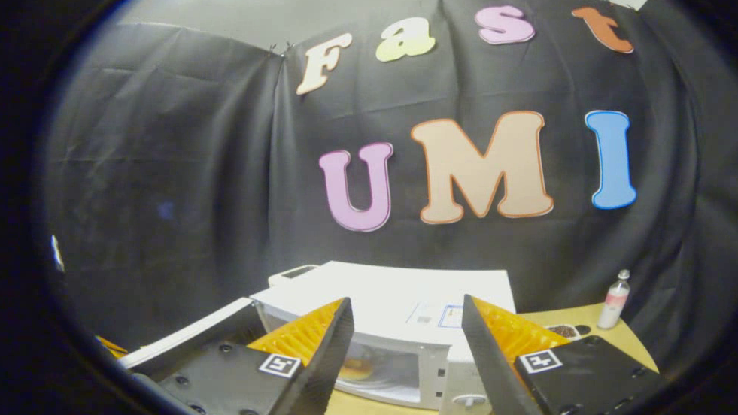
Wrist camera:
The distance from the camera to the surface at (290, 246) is 989mm.
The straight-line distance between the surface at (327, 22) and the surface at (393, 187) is 1003mm.
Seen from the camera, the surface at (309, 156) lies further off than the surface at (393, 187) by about 157mm.
